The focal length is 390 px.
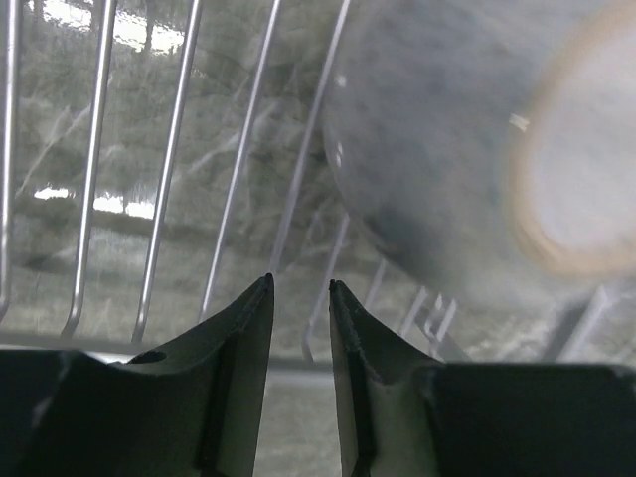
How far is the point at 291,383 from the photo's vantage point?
0.803ft

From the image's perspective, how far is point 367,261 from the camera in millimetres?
223

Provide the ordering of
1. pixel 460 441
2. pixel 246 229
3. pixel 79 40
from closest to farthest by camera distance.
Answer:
pixel 460 441 → pixel 79 40 → pixel 246 229

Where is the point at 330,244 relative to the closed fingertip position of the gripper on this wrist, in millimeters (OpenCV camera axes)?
(13, -16, 64)

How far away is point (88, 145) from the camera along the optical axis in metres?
0.165

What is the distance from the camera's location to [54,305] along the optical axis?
189 millimetres

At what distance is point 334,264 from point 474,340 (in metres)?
0.126

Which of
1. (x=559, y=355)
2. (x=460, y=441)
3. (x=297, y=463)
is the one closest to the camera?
(x=460, y=441)

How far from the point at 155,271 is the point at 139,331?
0.037 meters

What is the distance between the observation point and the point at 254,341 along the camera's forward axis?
103mm

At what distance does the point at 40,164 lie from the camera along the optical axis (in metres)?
0.164

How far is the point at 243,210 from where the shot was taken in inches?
7.62

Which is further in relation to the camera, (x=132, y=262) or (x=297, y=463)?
(x=297, y=463)

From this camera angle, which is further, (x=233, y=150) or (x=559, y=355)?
(x=559, y=355)

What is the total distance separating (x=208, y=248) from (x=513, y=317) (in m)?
0.213

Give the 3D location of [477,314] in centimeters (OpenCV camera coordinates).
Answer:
(10.9, 5.0, 26.2)

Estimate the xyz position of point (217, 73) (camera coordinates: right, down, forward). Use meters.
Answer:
(-0.043, -0.072, 0.167)

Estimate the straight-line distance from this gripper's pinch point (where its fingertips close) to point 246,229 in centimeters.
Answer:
6.1

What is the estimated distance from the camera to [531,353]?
291mm

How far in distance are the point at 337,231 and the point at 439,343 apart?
117 millimetres

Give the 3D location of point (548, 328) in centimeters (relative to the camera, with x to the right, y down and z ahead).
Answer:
(17.1, 6.5, 28.5)

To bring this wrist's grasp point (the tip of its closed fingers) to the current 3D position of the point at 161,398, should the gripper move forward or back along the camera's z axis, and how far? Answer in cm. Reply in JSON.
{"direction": "back", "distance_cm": 10.3}

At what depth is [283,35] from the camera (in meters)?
0.167

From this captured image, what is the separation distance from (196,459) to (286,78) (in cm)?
15.6

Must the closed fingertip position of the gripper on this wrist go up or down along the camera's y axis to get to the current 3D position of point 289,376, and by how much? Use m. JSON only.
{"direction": "down", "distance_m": 0.067}

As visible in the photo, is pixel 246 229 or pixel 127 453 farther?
pixel 246 229

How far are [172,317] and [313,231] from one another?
0.088 metres
